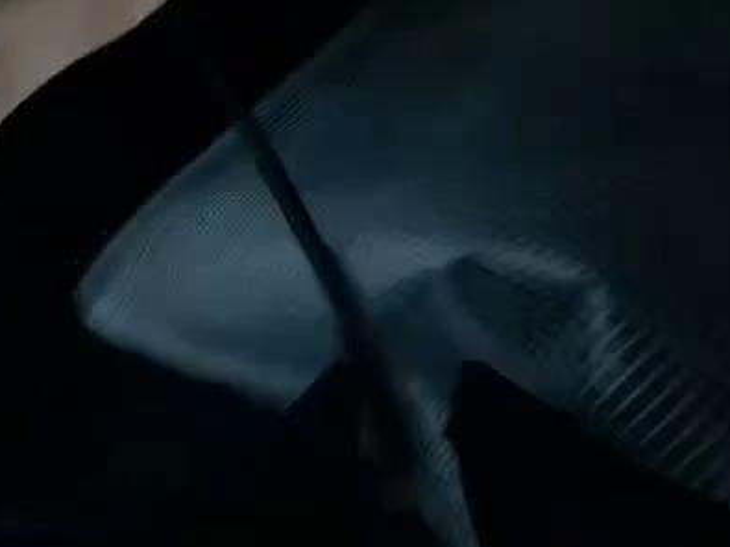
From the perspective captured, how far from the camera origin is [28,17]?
39.4 cm

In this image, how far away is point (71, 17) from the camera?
1.250ft

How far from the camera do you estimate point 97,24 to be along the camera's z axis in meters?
0.368

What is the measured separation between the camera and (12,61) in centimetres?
37.5

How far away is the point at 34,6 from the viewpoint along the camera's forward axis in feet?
1.307
